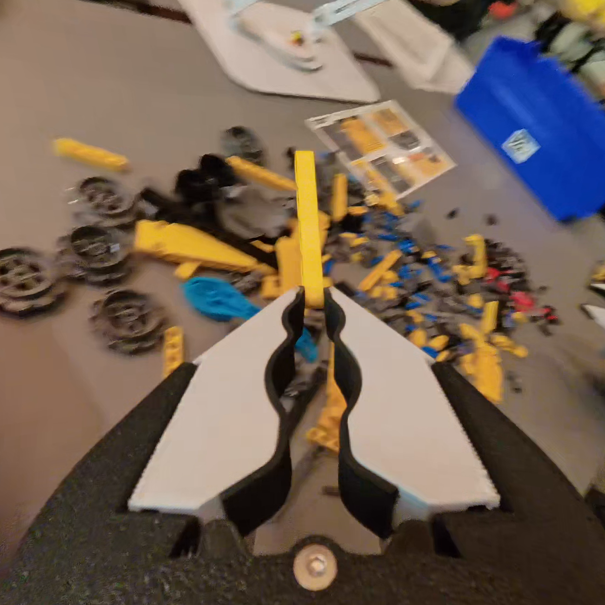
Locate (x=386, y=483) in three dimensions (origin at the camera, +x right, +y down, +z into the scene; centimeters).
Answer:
(1.5, 3.3, 6.4)

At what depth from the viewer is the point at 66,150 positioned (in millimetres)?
260

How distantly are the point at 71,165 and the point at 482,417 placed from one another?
11.46 inches

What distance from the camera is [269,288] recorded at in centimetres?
27.1

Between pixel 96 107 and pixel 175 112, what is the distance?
0.060 m

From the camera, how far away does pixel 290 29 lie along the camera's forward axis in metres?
0.495

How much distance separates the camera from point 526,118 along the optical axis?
57.5cm

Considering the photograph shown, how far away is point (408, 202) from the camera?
1.410 feet

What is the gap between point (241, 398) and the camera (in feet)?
0.276

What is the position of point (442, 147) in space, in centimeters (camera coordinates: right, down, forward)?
(20.0, -21.6, 54.3)

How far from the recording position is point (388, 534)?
70 millimetres

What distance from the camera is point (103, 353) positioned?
0.685ft

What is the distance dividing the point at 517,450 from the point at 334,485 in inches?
6.95

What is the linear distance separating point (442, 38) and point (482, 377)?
0.783 m

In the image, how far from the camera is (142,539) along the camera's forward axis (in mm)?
57

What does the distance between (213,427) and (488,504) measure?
5.4cm

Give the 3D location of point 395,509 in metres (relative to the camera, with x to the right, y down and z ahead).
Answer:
(0.017, 0.038, 0.064)
